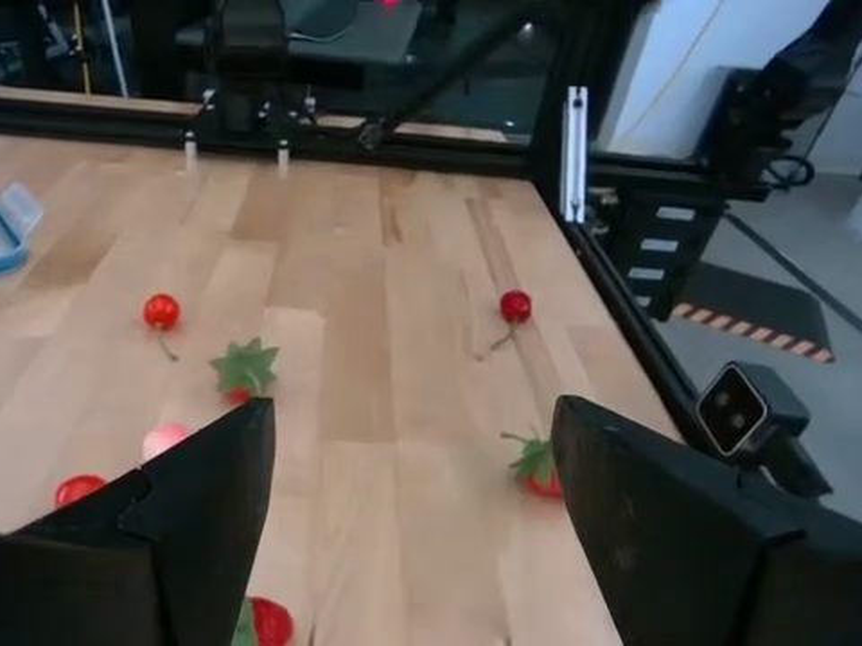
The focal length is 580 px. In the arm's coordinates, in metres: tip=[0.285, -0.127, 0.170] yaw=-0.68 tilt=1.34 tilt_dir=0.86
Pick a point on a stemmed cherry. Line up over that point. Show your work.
Stemmed cherry: at (514, 307)
Going straight down, the gripper lands: below the picture
Error right in the picture ≈ 0.136 m
Error up in the picture ≈ 0.306 m
Picture right, in the arm's axes = (cos(yaw), sin(yaw)) = (cos(-0.68), sin(-0.68)) = (0.778, -0.629)
Picture up, in the arm's axes = (-sin(yaw), cos(yaw)) = (0.629, 0.778)
Move = error right * picture right + error up * picture up = 0.136 * (0.778, -0.629) + 0.306 * (0.629, 0.778) = (0.298, 0.153) m
Target = tip + move = (0.285, -0.127) + (0.298, 0.153) = (0.583, 0.026) m
Length of the move = sqrt(0.298^2 + 0.153^2) = 0.335 m
Lined up before moving (within 0.02 m)? 0.335 >= 0.02, so no
